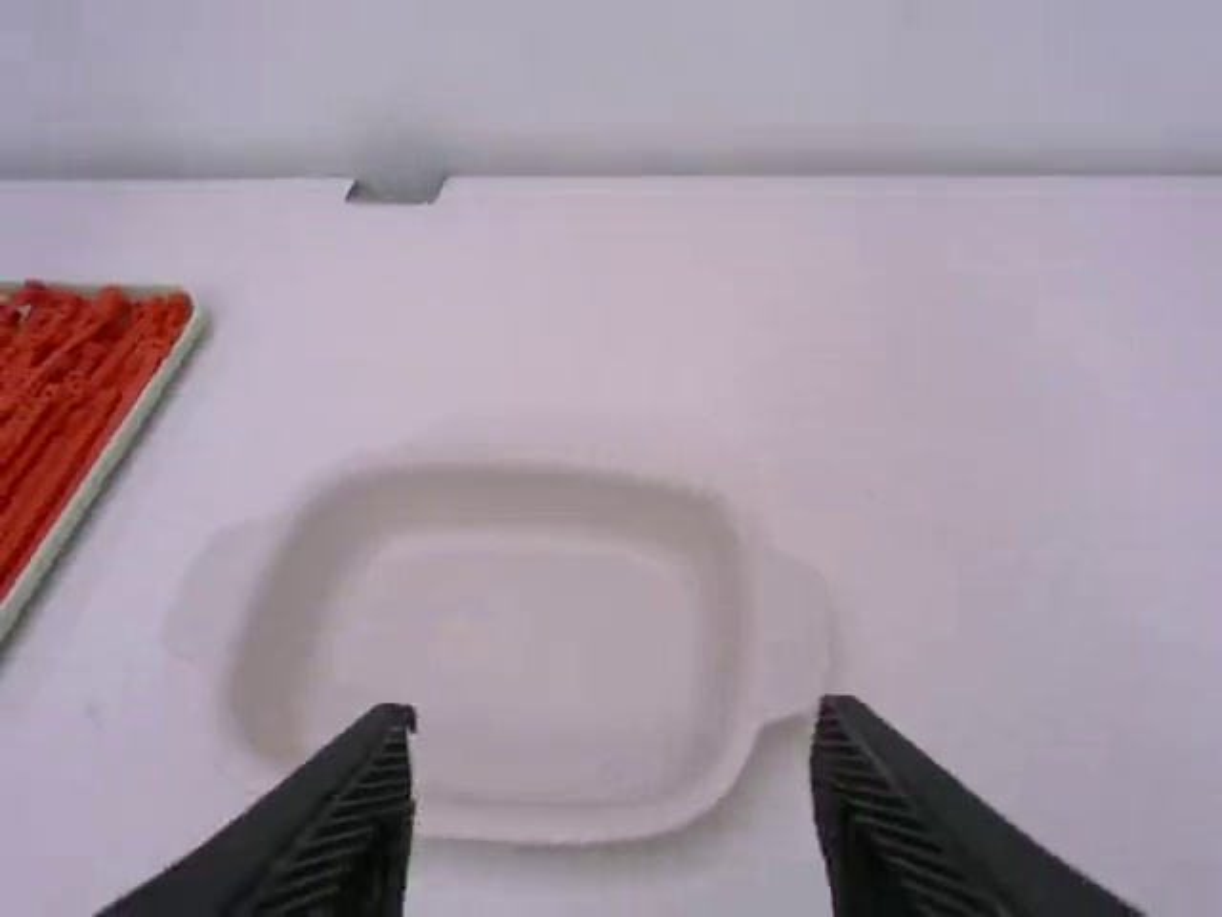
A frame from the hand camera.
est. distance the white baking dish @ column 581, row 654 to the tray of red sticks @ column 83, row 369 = 12.5 in.
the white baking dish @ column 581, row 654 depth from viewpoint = 11.6 in.
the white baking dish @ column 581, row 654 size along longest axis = 8.2 in.
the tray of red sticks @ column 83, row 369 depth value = 15.7 in.
